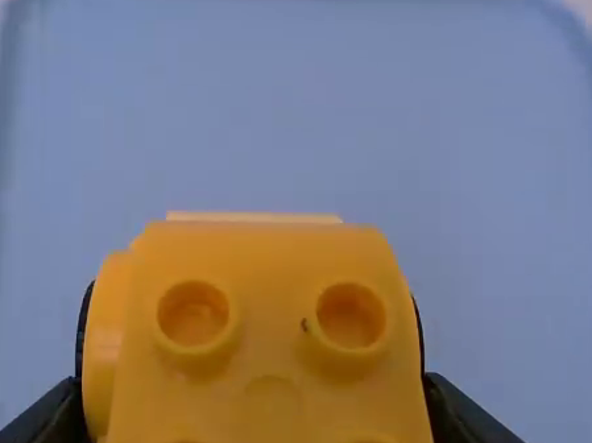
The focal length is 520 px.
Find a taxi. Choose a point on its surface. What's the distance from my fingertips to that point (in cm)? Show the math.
Where the fingertips would meet: at (255, 408), depth ≈ 9.5 cm
Taxi: at (269, 359), depth ≈ 7.1 cm
Ahead = object depth - fingertip depth = 7.1 - 9.5 = -2.4 cm
Right of the fingertips ≈ 0.2 cm
Down from the fingertips ≈ -1.6 cm
Straight-line distance = sqrt(ahead^2 + right^2 + down^2) = sqrt((-2.4)^2 + 0.2^2 + (-1.6)^2) = 2.9 cm
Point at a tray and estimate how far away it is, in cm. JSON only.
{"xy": [278, 107], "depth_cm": 21.6}
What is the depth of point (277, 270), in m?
0.077
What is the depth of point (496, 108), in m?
0.231
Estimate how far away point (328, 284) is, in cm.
7.3
